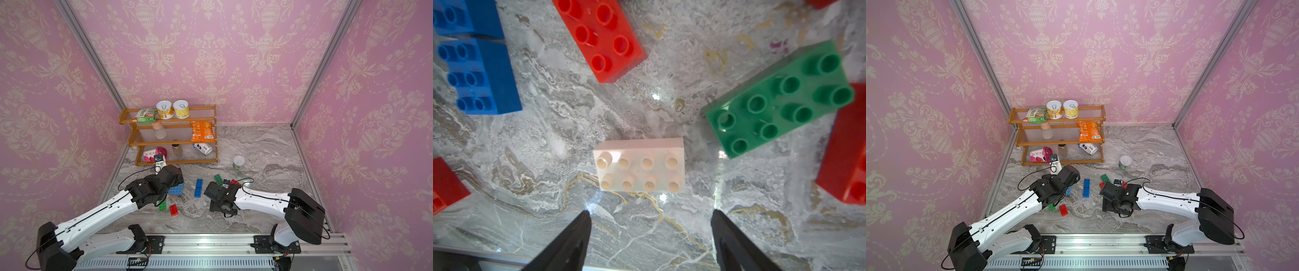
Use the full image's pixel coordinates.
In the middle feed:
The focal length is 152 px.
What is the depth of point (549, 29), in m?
0.109
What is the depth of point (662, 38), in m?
0.098
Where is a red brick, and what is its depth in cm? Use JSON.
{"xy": [601, 34], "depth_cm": 8.6}
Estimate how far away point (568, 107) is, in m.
0.123
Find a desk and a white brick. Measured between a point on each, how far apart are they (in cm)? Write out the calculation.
Desk: at (539, 140), depth ≈ 13.7 cm
White brick: at (640, 164), depth ≈ 10.3 cm
Offset in the image plane ≈ 9.5 cm
Depth offset = 13.7 - 10.3 = 3.4 cm
Total distance = √(offset in the image plane² + depth offset²) = √(9.5² + 3.4²) = 10.1 cm
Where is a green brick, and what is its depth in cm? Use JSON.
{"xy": [779, 98], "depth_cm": 8.0}
